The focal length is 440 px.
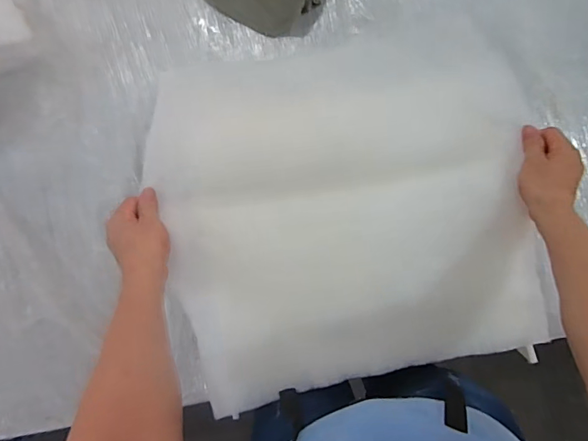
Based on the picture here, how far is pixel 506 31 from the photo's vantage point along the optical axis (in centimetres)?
65.7

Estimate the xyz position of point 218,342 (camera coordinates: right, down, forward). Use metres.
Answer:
(-0.108, 0.178, 0.654)

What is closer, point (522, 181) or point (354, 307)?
point (522, 181)

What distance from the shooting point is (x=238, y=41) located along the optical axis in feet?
2.228

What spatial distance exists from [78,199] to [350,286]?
1.440ft

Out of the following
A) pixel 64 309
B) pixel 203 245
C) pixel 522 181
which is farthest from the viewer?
pixel 64 309

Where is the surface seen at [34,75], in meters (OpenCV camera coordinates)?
(-0.381, -0.215, 0.679)

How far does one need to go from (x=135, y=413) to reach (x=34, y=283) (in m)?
0.411

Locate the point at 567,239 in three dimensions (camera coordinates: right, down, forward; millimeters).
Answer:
(319, 22, 498)

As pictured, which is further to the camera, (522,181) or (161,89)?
(161,89)

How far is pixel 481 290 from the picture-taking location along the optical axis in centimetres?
62.8

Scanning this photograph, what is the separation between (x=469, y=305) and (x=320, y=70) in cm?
41.9

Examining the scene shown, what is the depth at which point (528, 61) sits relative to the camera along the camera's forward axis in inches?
25.96

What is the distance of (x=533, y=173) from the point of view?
0.561 meters

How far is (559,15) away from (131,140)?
0.679m

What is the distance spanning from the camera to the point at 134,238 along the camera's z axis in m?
0.569

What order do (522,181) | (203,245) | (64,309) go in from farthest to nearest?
(64,309) > (203,245) > (522,181)

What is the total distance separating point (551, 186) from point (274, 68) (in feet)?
1.403

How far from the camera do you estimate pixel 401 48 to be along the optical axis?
0.667 metres

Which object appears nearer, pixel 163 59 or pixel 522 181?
pixel 522 181

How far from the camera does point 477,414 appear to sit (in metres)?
0.550

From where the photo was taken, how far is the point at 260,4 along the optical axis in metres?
0.651

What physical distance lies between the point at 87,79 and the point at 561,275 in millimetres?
699
